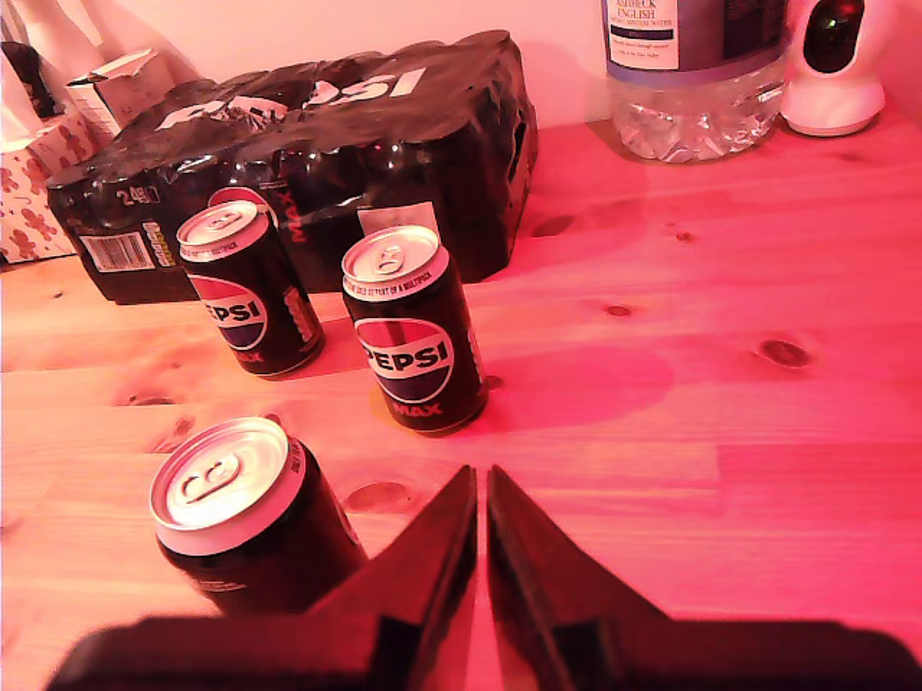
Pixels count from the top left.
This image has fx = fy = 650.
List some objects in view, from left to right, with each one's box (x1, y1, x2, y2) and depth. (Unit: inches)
1. patterned gift box: [0, 112, 95, 262], 28.3 in
2. pepsi multipack: [49, 32, 537, 304], 18.0 in
3. small white cardboard box: [68, 49, 174, 145], 27.2 in
4. black pepsi can: [150, 417, 367, 615], 8.5 in
5. black pepsi can: [177, 200, 323, 376], 16.4 in
6. black pepsi can: [343, 226, 487, 432], 13.3 in
7. large plastic water bottle: [602, 0, 787, 163], 21.2 in
8. white security camera: [781, 0, 896, 137], 21.9 in

